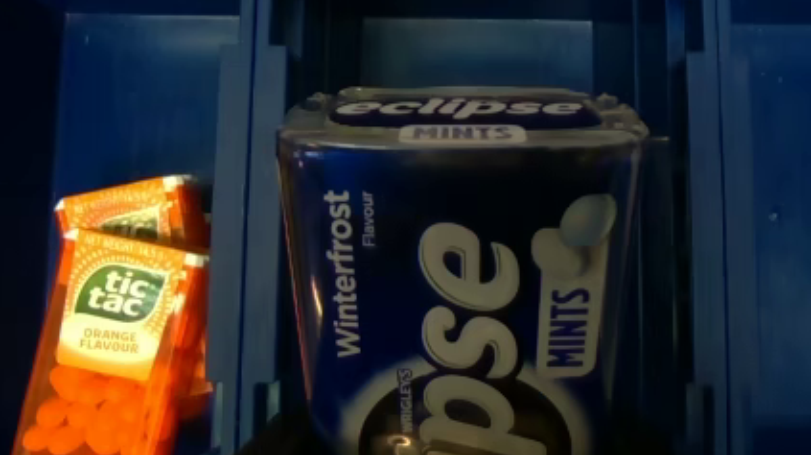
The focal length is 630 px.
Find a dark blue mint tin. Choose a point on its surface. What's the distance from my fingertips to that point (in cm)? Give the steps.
Where the fingertips would meet: pixel (476, 391), depth ≈ 9.9 cm
Dark blue mint tin: pixel (468, 308), depth ≈ 6.8 cm
Ahead = object depth - fingertip depth = 6.8 - 9.9 = -3.1 cm
Right of the fingertips ≈ -0.1 cm
Down from the fingertips ≈ -1.9 cm
Straight-line distance = √(ahead² + right² + down²) = √((-3.1)² + (-0.1)² + (-1.9)²) = 3.6 cm
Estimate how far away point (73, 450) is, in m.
0.158
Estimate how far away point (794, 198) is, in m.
0.212
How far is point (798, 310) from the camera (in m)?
0.208
